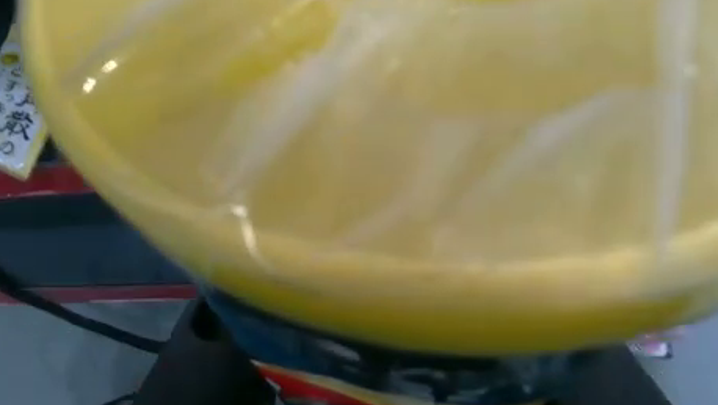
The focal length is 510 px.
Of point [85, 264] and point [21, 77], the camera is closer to point [21, 77].
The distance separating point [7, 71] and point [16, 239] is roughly fifty centimetres.
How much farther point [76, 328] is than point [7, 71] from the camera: forty centimetres.
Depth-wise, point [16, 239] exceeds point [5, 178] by thirty-nine centimetres.
